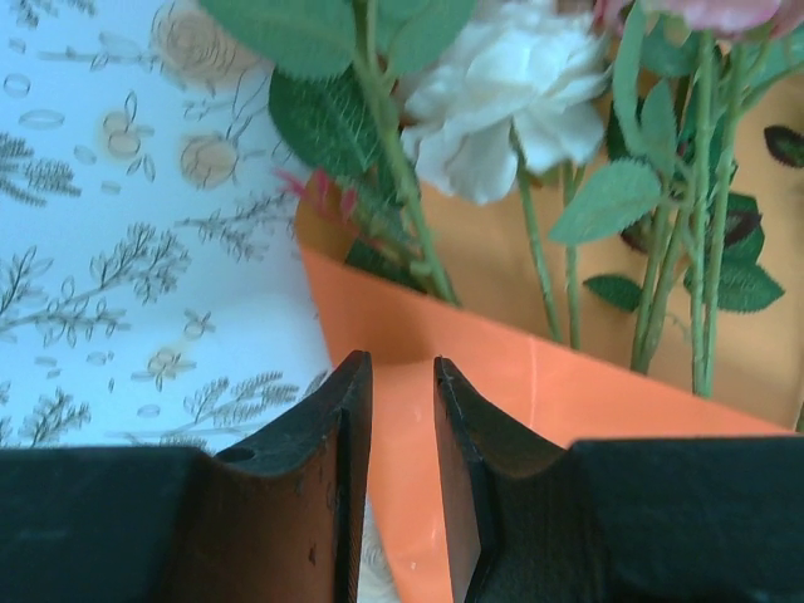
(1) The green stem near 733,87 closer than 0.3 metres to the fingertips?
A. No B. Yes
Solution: B.
